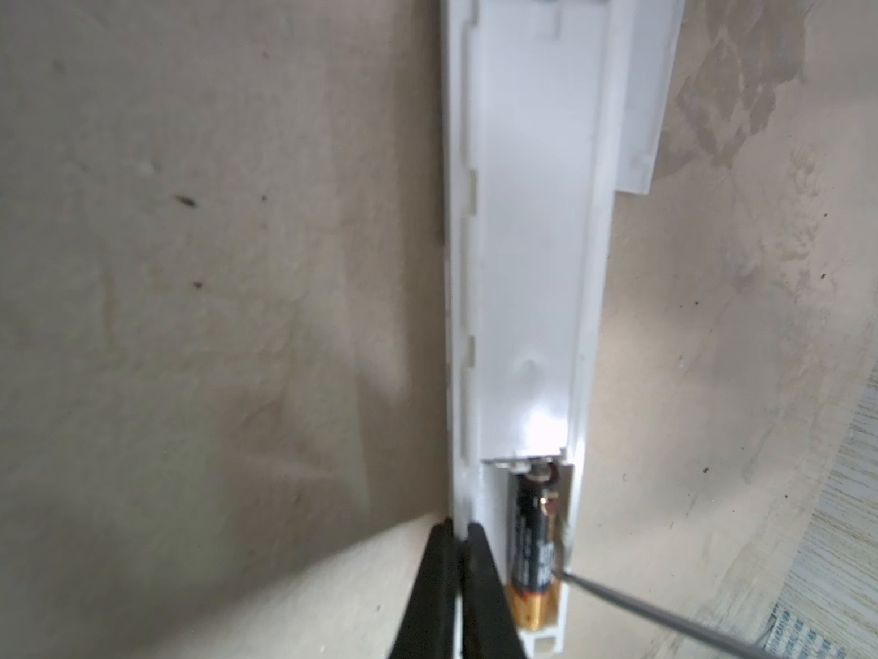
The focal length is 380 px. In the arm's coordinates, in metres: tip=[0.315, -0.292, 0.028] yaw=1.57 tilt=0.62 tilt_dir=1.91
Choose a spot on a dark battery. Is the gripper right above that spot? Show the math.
Dark battery: pixel (532, 595)
Spot straight below the gripper: (425, 513)
Gap right in the image: about 0.018 m
Gap up in the image: about -0.015 m
Image right, in the arm's axes = (cos(yaw), sin(yaw)) = (cos(1.57), sin(1.57)) = (0.001, 1.000)
Image up, in the arm's axes = (-sin(yaw), cos(yaw)) = (-1.000, 0.001)
Move = gap right * image right + gap up * image up = 0.018 * (0.001, 1.000) + (-0.015) * (-1.000, 0.001) = (0.015, 0.018) m
Target = tip + move = (0.315, -0.292) + (0.015, 0.018) = (0.330, -0.274) m
Length of the move = sqrt(0.015^2 + 0.018^2) = 0.023 m
Lined up (within 0.02 m)? 0.023 >= 0.02, so no
